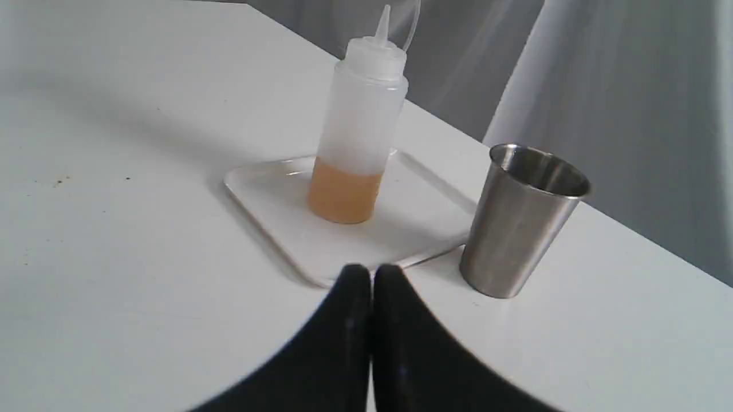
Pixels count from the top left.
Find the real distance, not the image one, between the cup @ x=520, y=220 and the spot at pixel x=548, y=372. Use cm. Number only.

12.4

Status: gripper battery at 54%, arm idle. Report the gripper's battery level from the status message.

54%

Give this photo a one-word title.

Tabletop

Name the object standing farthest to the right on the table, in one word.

Cup

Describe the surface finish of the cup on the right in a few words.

Shiny, smooth brushed metal

